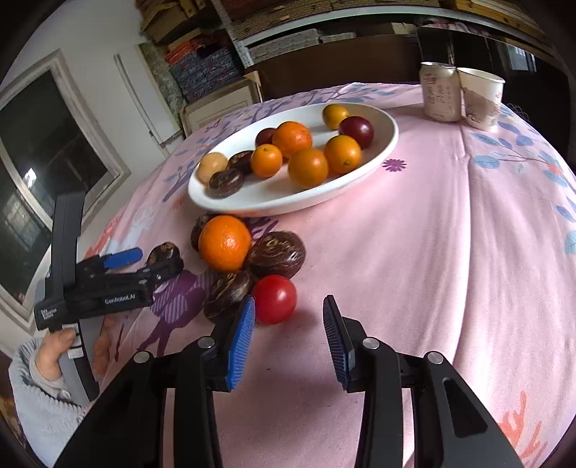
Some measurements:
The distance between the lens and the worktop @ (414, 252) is 13.5 centimeters.
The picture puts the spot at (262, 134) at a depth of 25.2 centimeters.
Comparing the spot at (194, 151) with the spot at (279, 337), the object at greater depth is the spot at (194, 151).
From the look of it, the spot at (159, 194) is 36.7 centimeters from the camera.
